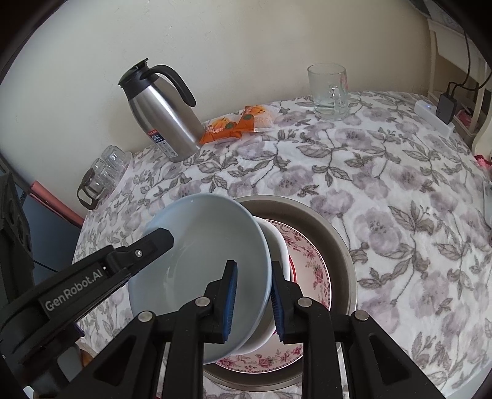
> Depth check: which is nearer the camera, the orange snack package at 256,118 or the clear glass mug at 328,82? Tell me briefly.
That would be the clear glass mug.
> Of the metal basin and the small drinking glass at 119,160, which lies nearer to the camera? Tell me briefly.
The metal basin is in front.
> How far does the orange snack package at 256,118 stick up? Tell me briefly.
Its top is 4.0 cm up.
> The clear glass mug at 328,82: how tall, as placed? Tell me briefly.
Its top is 11.1 cm up.
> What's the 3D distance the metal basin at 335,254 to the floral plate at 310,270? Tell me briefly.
About 3.5 cm, straight-line.
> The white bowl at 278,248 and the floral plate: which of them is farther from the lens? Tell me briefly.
The floral plate lies farther out.
